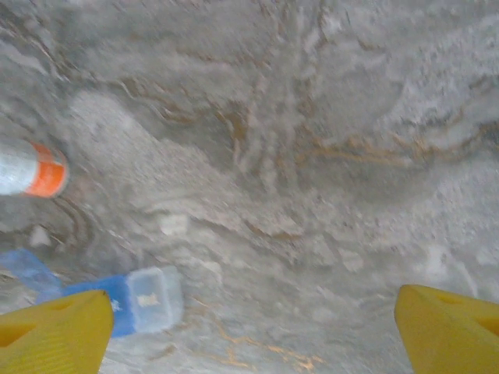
### If a plan requires the bottle at (31, 167) to be left of the gripper in the camera view, is that requirement met?
yes

### Which half of the photo would you search to find the bottle at (31, 167), left or right?
left

